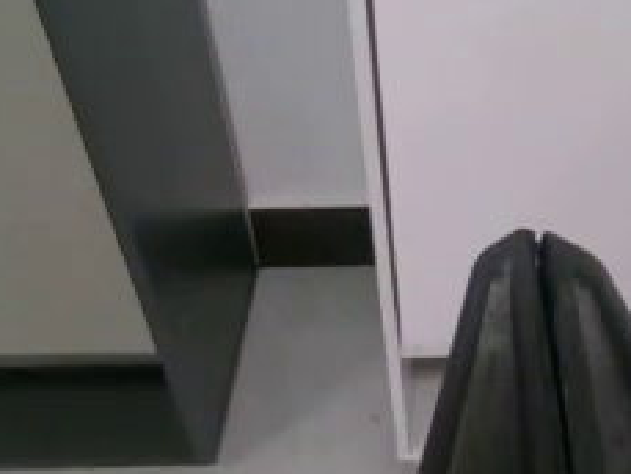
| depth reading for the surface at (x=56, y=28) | 22.6 inches |
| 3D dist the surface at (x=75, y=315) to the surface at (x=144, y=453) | 6.8 inches |
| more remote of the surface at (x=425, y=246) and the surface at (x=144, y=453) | the surface at (x=144, y=453) |
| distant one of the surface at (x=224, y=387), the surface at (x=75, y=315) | the surface at (x=224, y=387) |
